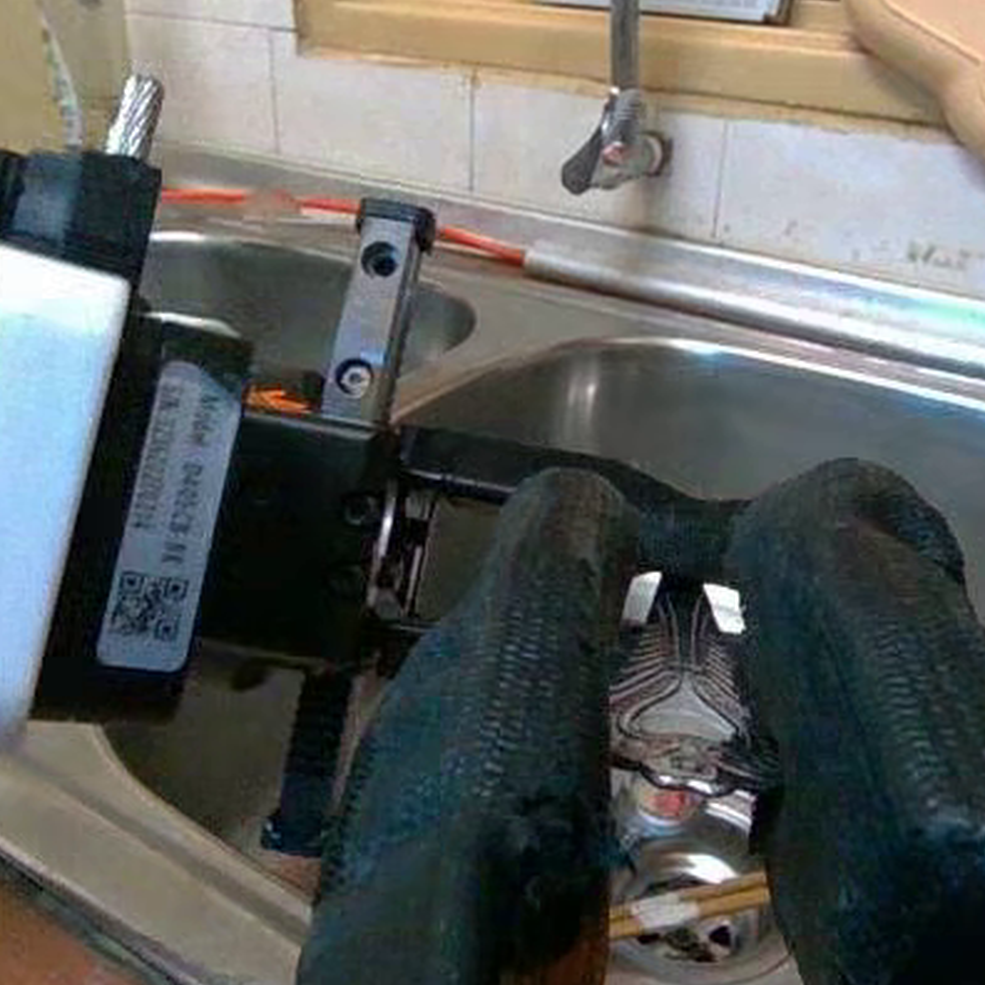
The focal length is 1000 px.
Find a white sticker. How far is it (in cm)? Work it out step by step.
Pixel: (147, 618)
Endpoints: (137, 668), (203, 372)
Size in the image = sqrt((203 - 137)^2 + (668 - 372)^2) = 303 px
Physical size: about 3.9 cm
Distance = focal length * physical size / size in the image = 1000 * 3.9 / 303 = 12.9 cm
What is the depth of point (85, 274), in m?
0.104
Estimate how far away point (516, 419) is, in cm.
53.2
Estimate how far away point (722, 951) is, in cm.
40.1
